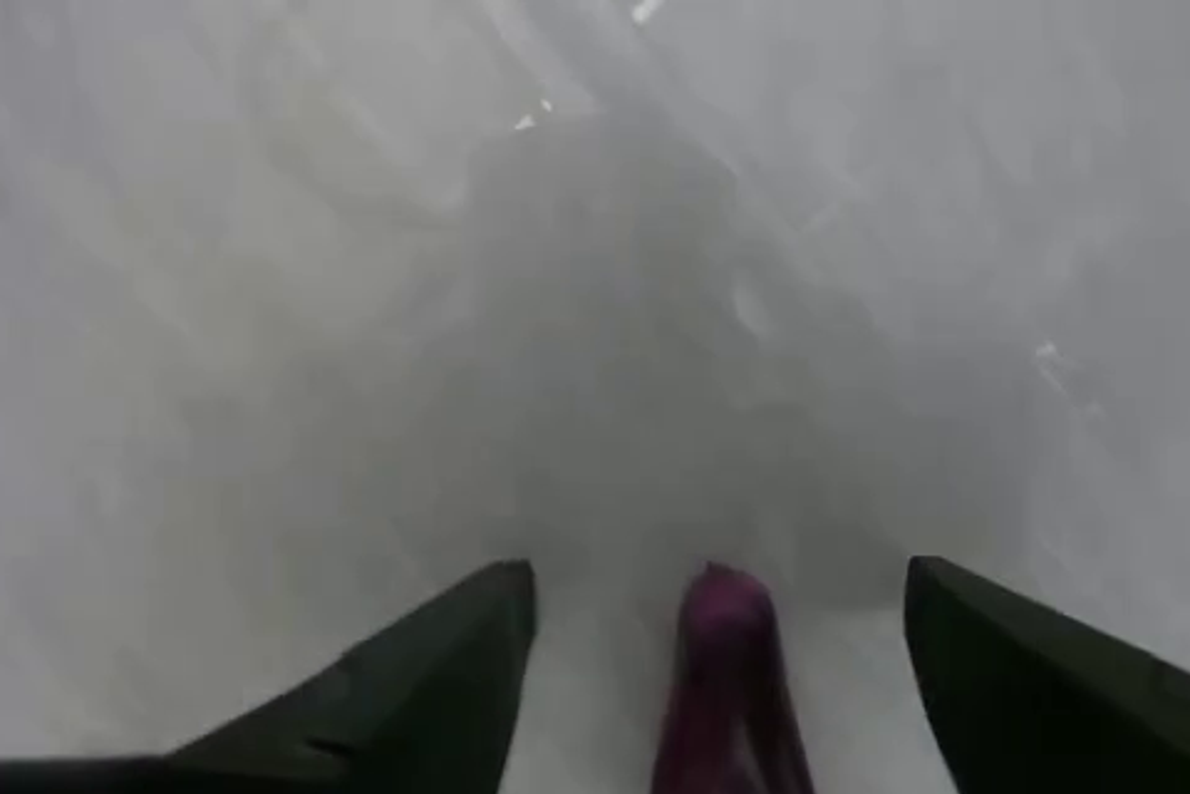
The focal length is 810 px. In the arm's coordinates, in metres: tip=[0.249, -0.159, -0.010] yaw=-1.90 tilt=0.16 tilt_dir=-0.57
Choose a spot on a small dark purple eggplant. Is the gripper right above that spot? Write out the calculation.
Small dark purple eggplant: at (730, 730)
Where the gripper would land: (720, 587)
Error right in the picture ≈ 0.000 m
Error up in the picture ≈ -0.017 m
Picture right, in the arm's axes = (cos(yaw), sin(yaw)) = (cos(-1.90), sin(-1.90)) = (-0.323, -0.946)
Picture up, in the arm's axes = (-sin(yaw), cos(yaw)) = (0.946, -0.323)
Move = error right × picture right + error up × picture up = 0.000 × (-0.323, -0.946) + (-0.017) × (0.946, -0.323) = (-0.016, 0.005) m
Goal = tip + move = (0.249, -0.159) + (-0.016, 0.005) = (0.233, -0.154) m
Length of the move = √((-0.016)² + 0.005²) = 0.017 m
Lined up (within 0.02 m)? 0.017 < 0.02, so yes
